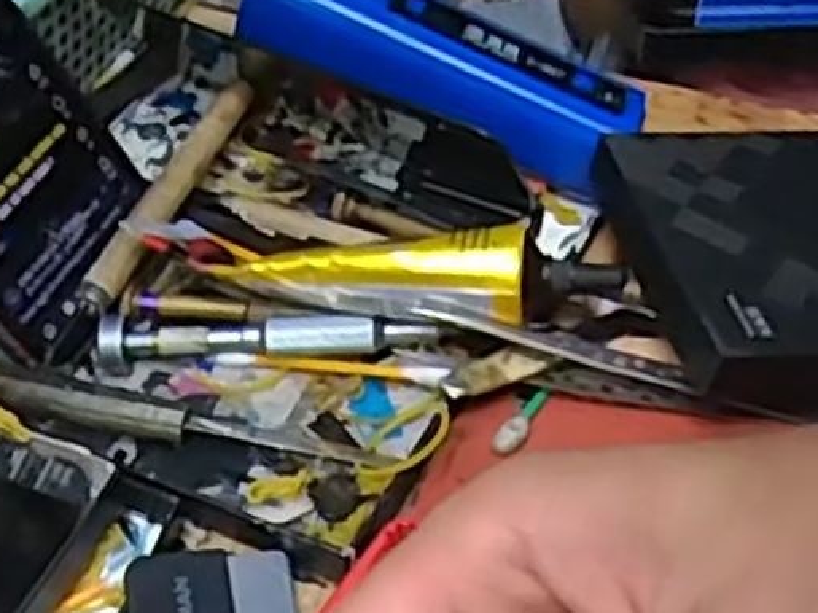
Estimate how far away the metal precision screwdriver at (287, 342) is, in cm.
34.3
